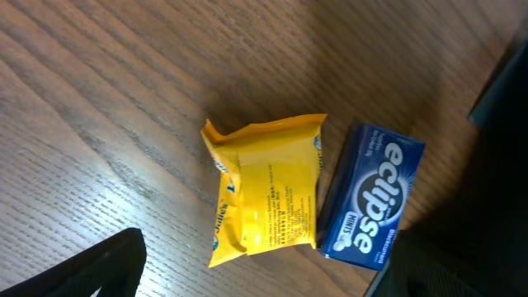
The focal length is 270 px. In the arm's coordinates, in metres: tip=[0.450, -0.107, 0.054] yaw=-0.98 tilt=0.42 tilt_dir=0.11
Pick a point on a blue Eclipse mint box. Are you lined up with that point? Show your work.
Blue Eclipse mint box: pixel (374, 174)
Going straight down, the gripper lands at: (251, 217)
Gap right in the picture ≈ 0.068 m
Gap up in the picture ≈ 0.016 m
Picture right, in the arm's axes = (cos(yaw), sin(yaw)) = (cos(-0.98), sin(-0.98)) = (0.557, -0.830)
Picture up, in the arm's axes = (-sin(yaw), cos(yaw)) = (0.830, 0.557)
Move = gap right × picture right + gap up × picture up = 0.068 × (0.557, -0.830) + 0.016 × (0.830, 0.557) = (0.051, -0.048) m
Goal = tip + move = (0.450, -0.107) + (0.051, -0.048) = (0.501, -0.155) m
Length of the move = √(0.051² + (-0.048)²) = 0.070 m
Lined up (within 0.02 m)? 0.070 ≥ 0.02, so no
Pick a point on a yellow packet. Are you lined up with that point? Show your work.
Yellow packet: pixel (266, 156)
Going straight down, the gripper lands at: (251, 217)
Gap right in the picture ≈ 0.008 m
Gap up in the picture ≈ 0.027 m
Picture right, in the arm's axes = (cos(yaw), sin(yaw)) = (cos(-0.98), sin(-0.98)) = (0.557, -0.830)
Picture up, in the arm's axes = (-sin(yaw), cos(yaw)) = (0.830, 0.557)
Move = gap right × picture right + gap up × picture up = 0.008 × (0.557, -0.830) + 0.027 × (0.830, 0.557) = (0.027, 0.008) m
Goal = tip + move = (0.450, -0.107) + (0.027, 0.008) = (0.477, -0.099) m
Length of the move = √(0.027² + 0.008²) = 0.028 m
Lined up (within 0.02 m)? 0.028 ≥ 0.02, so no
